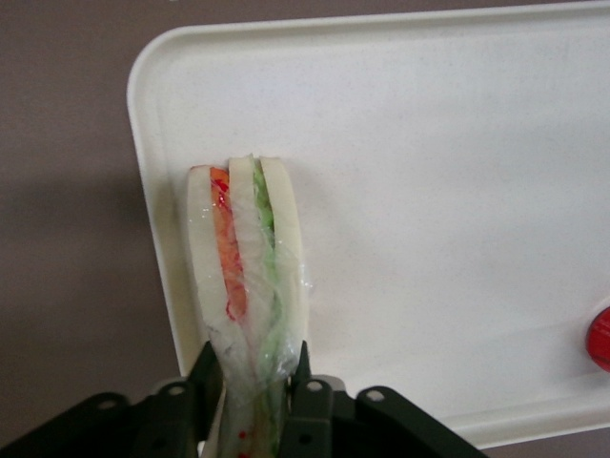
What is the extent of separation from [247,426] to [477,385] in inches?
7.73

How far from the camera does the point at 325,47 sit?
19.3 centimetres

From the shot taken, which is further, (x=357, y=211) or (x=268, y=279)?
(x=357, y=211)

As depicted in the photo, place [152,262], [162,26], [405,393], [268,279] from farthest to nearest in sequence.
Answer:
[405,393], [152,262], [162,26], [268,279]

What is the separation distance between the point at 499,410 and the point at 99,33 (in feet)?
1.100

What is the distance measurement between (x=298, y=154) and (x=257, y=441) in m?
0.140

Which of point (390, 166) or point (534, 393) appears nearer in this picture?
point (390, 166)

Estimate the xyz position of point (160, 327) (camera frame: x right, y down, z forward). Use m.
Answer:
(-0.087, 0.056, 0.218)

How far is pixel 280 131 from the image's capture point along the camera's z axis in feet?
0.654

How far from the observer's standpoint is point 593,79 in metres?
0.214

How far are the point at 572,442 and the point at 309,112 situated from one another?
303 millimetres

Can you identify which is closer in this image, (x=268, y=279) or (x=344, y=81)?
(x=268, y=279)

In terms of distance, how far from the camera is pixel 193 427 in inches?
4.25

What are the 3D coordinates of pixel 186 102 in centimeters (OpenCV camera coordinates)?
(-6.3, -6.8, 19.0)

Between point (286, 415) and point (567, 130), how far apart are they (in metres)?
0.226

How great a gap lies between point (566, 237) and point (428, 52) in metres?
0.146

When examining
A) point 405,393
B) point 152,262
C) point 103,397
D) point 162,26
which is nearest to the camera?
point 103,397

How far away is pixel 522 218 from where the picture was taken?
22.8 centimetres

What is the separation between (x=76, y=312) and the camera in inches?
8.28

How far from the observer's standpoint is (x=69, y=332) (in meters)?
0.212

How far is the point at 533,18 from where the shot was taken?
0.203 meters

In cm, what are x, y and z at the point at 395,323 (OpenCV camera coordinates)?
(5.5, 5.7, 23.4)

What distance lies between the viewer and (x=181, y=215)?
202mm
